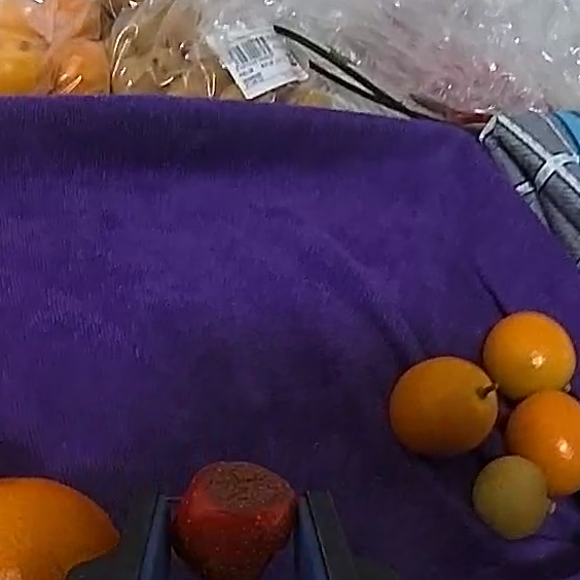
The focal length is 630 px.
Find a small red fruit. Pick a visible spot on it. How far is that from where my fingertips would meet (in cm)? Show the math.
Where the fingertips would meet: pixel (229, 513), depth ≈ 13.1 cm
Small red fruit: pixel (233, 536), depth ≈ 11.0 cm
Ahead = object depth - fingertip depth = 11.0 - 13.1 = -2.1 cm
Right of the fingertips ≈ 0.1 cm
Down from the fingertips ≈ -0.1 cm
Total distance = √(ahead² + right² + down²) = √((-2.1)² + 0.1² + (-0.1)²) = 2.1 cm
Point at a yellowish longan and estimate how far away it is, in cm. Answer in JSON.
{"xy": [511, 497], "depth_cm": 17.3}
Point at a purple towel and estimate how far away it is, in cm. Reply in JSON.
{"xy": [87, 274], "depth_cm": 20.4}
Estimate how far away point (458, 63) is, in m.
0.341
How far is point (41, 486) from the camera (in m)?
0.119
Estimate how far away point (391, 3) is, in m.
0.332
